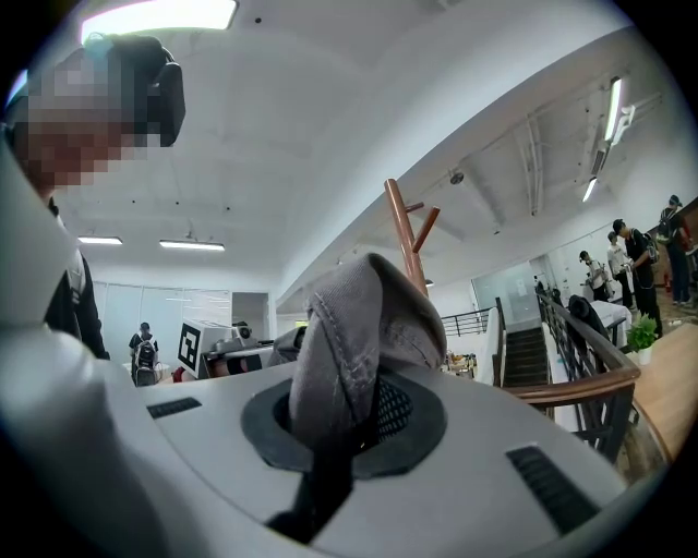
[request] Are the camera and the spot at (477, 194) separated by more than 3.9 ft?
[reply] yes
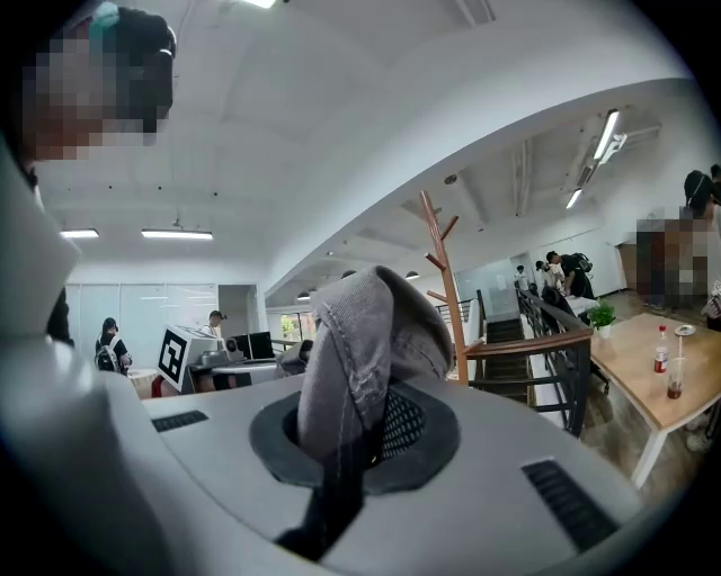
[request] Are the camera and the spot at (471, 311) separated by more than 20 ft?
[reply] no
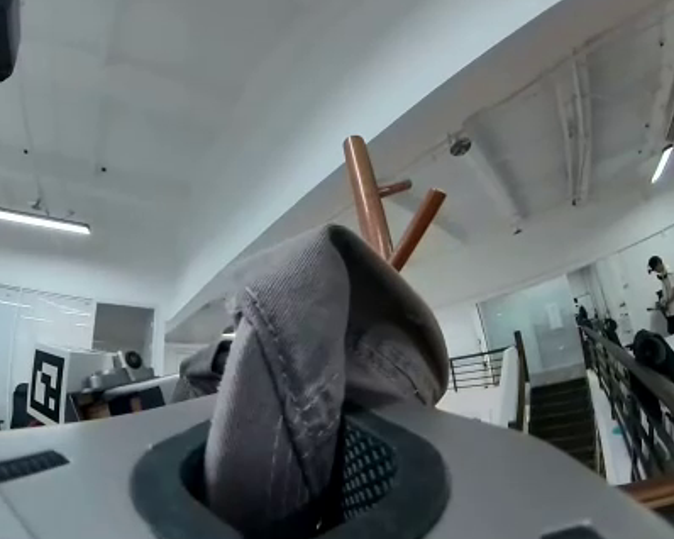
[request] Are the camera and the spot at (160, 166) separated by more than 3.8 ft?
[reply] yes
